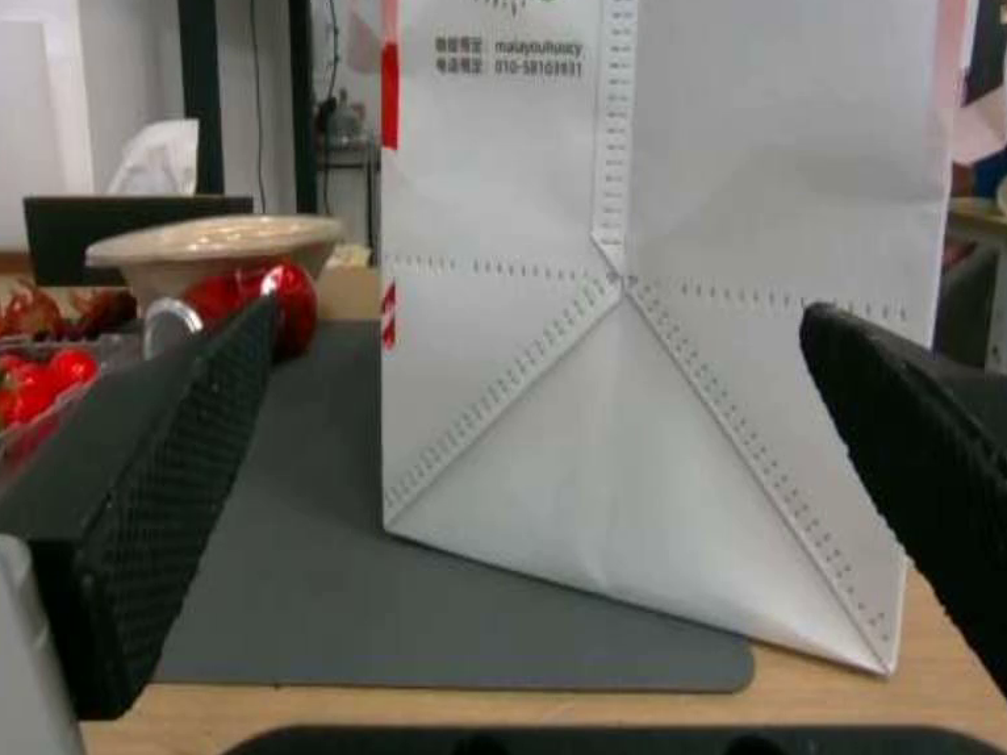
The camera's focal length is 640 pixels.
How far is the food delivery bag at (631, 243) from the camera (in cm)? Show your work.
Physical size ≈ 19.5 cm
Edge pixels: (381, 243), (941, 243)
Size in pixels = 941 − 381 = 560 px
Depth = focal length × physical size ÷ size in pixels = 640 × 19.5 ÷ 560 = 22.3 cm
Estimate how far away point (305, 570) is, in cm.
26.7
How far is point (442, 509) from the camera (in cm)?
27.2
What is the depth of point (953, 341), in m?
1.626
